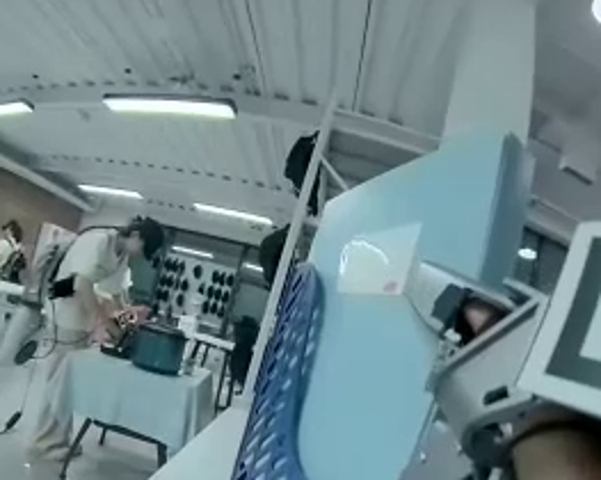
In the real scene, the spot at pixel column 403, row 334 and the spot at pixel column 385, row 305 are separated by 0.03 m, point to point.
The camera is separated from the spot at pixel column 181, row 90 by 3.26 m.
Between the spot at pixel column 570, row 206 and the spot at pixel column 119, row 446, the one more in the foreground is the spot at pixel column 119, row 446.
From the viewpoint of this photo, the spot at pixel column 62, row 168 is 4.91 m away.
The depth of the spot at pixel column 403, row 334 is 0.22 m.
